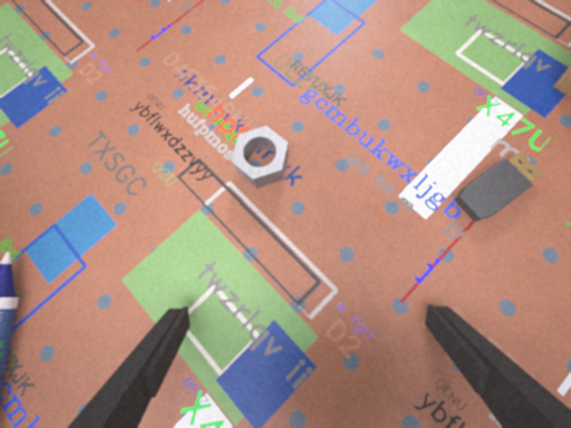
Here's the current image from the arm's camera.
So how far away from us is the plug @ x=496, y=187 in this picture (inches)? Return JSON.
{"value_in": 5.3}
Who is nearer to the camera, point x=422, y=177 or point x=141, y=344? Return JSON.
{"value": "point x=141, y=344"}
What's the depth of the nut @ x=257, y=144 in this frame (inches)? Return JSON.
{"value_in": 5.9}
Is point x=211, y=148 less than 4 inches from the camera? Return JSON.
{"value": false}
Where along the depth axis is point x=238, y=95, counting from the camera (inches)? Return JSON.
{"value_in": 6.5}
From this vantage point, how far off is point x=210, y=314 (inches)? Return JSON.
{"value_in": 5.3}
